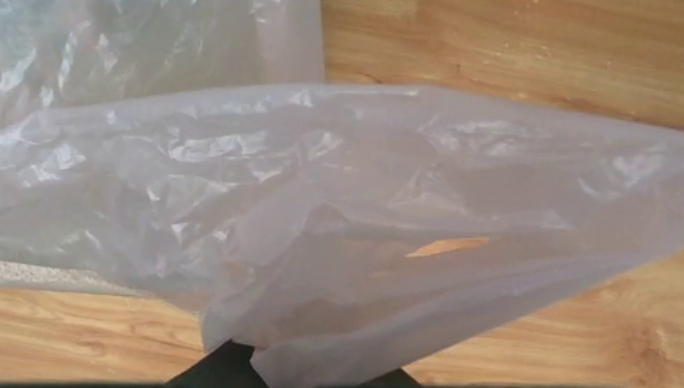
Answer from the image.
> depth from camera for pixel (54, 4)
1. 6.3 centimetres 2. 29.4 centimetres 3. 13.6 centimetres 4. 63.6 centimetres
2
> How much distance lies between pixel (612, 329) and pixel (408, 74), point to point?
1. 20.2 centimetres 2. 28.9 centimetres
1
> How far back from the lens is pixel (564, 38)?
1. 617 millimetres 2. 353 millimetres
2
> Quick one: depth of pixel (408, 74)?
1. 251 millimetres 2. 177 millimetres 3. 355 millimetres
3
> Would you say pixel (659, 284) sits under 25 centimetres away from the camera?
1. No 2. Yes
1
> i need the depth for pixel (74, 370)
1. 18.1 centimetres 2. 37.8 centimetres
2
